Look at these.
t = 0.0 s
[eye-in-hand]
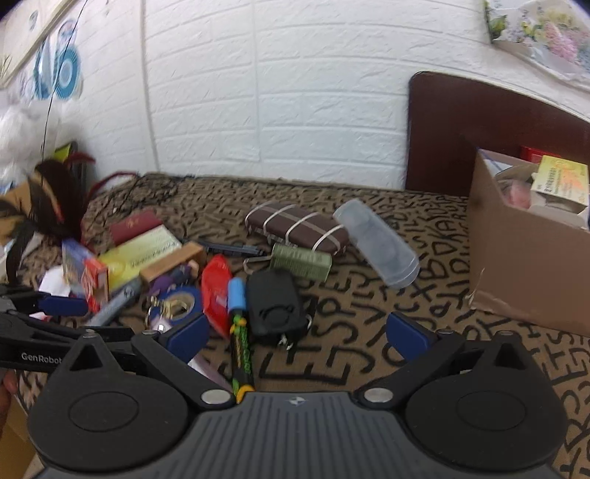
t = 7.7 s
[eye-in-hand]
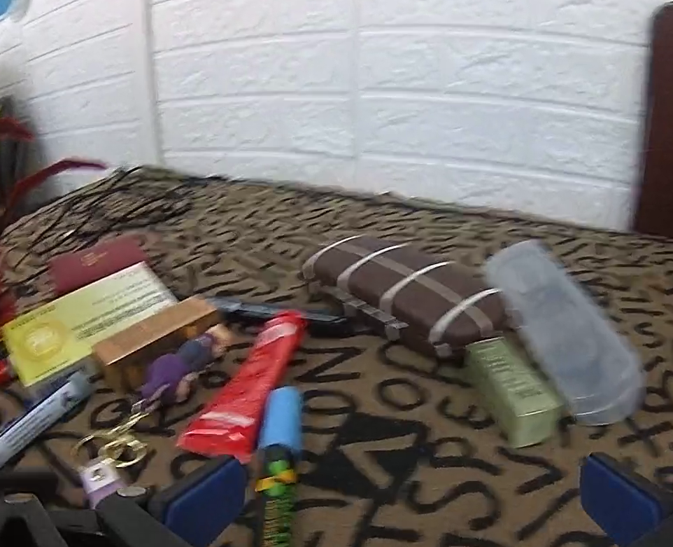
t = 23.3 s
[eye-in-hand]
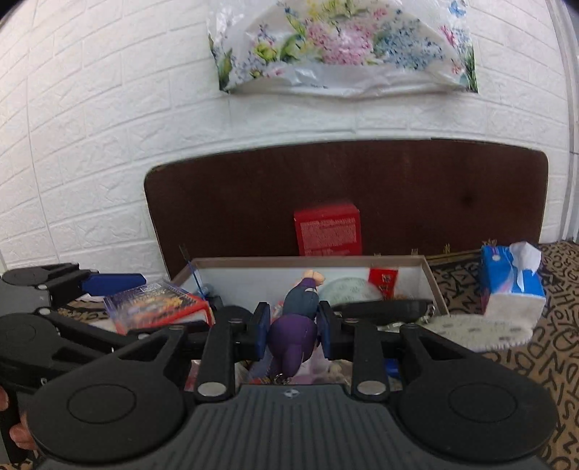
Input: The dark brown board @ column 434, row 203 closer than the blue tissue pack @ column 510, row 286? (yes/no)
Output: no
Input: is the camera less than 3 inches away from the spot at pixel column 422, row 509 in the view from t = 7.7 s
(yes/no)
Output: no
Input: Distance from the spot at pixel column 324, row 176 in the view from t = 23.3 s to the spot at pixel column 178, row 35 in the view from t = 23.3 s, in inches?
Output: 14.3 inches
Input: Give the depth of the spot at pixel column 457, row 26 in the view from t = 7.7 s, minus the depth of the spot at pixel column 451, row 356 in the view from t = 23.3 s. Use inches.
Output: 17.5 inches
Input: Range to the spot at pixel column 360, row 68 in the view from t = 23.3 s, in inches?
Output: 13.4 inches
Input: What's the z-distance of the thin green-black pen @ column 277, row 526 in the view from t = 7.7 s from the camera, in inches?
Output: 7.4 inches
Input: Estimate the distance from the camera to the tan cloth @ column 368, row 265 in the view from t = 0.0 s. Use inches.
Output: 12.3 inches
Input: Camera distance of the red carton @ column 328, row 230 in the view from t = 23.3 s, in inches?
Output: 16.5 inches
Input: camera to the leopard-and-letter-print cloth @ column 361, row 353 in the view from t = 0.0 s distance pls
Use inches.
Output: 8.4 inches
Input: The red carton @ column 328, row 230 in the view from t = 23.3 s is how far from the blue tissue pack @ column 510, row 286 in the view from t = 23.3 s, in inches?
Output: 11.7 inches
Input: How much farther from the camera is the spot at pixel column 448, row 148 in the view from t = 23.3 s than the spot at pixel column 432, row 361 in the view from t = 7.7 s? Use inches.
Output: 4.2 inches
